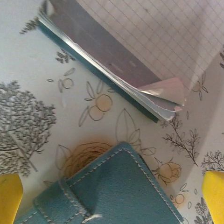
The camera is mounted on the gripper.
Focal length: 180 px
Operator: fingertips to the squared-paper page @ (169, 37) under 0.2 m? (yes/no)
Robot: yes
